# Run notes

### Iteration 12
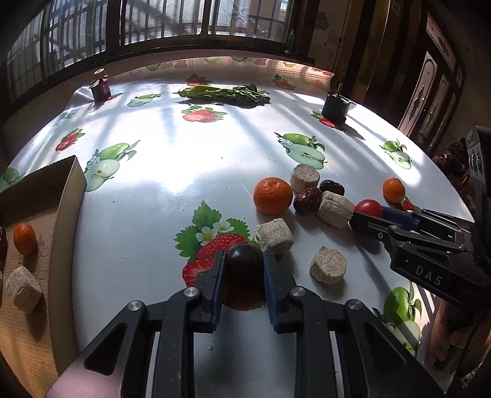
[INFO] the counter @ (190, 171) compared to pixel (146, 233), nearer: pixel (146, 233)
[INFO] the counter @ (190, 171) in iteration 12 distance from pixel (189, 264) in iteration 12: 9.7cm
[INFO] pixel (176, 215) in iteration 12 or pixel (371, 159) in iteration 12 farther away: pixel (371, 159) in iteration 12

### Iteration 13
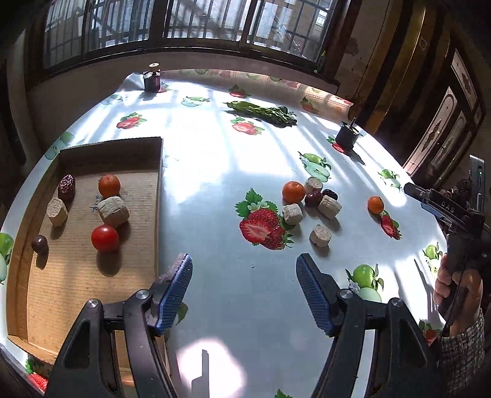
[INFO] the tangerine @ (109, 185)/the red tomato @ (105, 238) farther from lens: the tangerine
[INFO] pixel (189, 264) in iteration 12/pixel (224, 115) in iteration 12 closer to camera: pixel (189, 264) in iteration 12

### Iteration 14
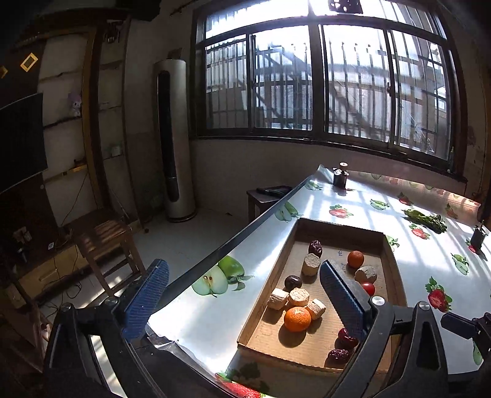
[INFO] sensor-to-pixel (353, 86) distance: 104.1cm
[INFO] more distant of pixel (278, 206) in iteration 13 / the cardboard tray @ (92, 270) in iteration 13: pixel (278, 206) in iteration 13
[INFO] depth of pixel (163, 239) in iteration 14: 160.5cm
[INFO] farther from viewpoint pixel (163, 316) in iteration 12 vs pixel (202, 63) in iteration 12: pixel (202, 63) in iteration 12
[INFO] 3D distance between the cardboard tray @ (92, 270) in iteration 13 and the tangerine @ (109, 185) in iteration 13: 10.1cm
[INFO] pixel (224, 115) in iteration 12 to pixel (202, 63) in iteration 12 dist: 31.8cm
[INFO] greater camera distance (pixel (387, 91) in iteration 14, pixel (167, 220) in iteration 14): pixel (167, 220) in iteration 14
